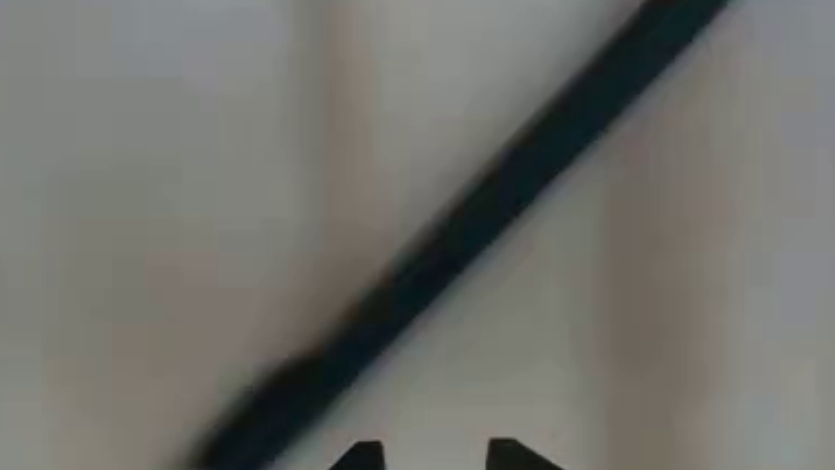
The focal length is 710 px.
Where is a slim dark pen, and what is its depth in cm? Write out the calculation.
Location: (469, 225)
Endpoints: (441, 213), (481, 254)
Apparent size = √((481 − 441)² + (254 − 213)²) = 57 px
True size ≈ 1.0 cm
Distance = focal length × true size ÷ apparent size = 710 × 1.0 ÷ 57 = 12.5 cm
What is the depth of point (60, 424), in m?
0.141
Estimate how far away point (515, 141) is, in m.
0.125
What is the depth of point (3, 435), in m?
0.142
